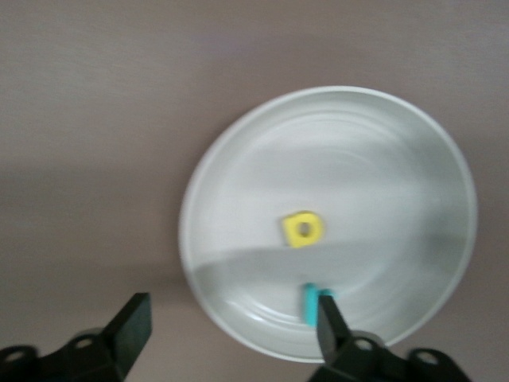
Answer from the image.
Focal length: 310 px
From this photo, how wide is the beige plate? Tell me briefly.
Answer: Something like 20.0 cm.
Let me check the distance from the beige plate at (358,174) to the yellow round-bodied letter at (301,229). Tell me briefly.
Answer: 5.6 cm or so.
